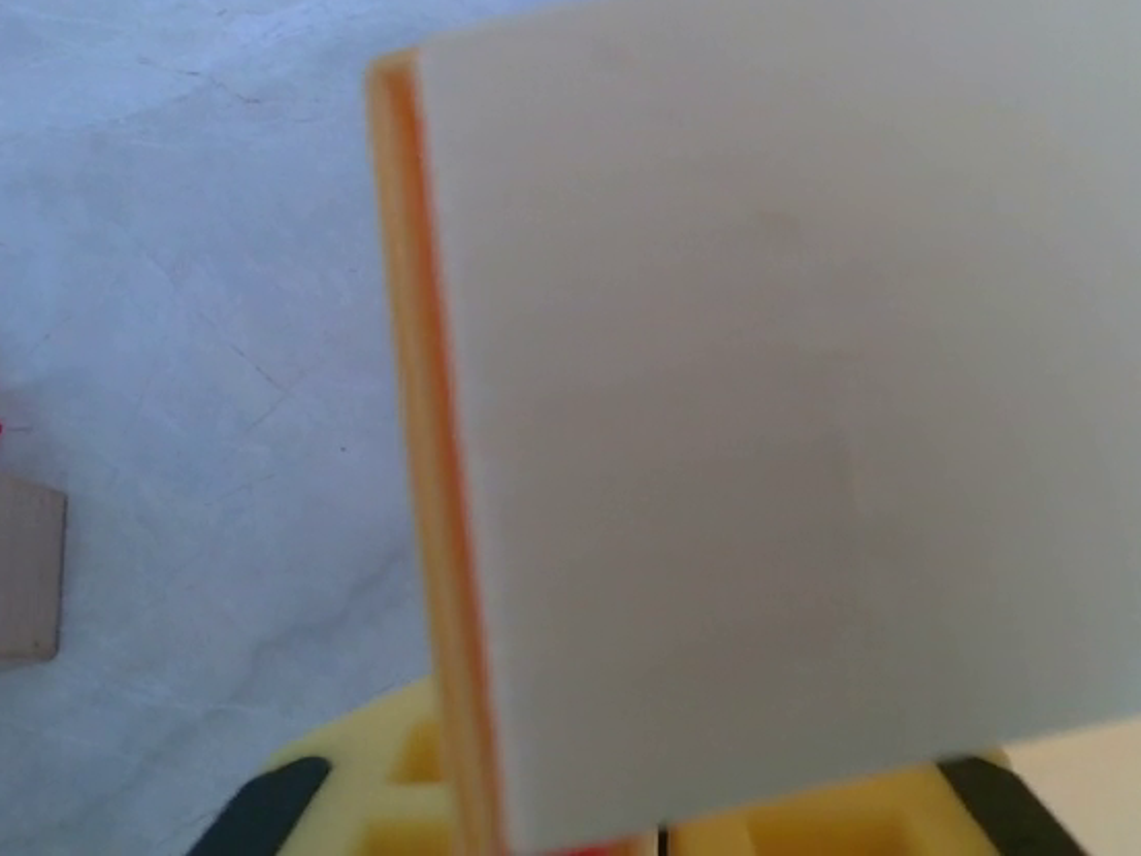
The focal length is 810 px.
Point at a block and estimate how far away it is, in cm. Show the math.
Pixel: (17, 514)
Edges: (19, 481), (19, 663)
Size in the image = 663 - 481 = 182 px
Real size ≈ 3.0 cm
Distance from the camera = focal length × real size / size in the image = 810 × 3.0 / 182 = 13.4 cm
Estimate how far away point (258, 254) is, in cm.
16.3
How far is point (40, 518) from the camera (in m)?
0.140
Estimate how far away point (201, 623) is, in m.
0.137
